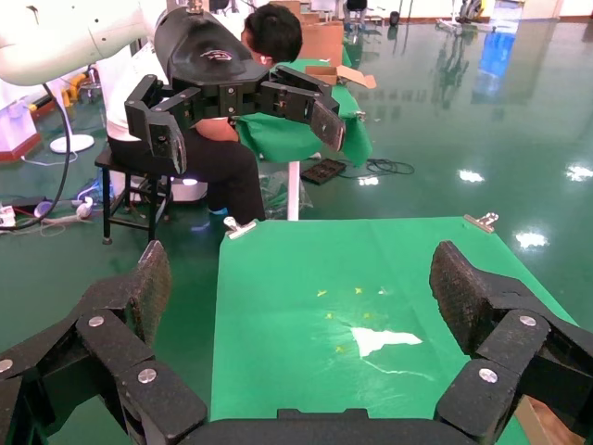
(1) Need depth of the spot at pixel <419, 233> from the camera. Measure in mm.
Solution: 880
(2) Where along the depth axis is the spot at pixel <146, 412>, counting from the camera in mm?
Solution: 71
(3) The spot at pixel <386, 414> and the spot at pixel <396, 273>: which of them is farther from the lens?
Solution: spot at pixel <396, 273>
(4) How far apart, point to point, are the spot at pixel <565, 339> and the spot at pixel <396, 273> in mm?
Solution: 684
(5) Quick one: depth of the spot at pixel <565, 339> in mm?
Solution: 98
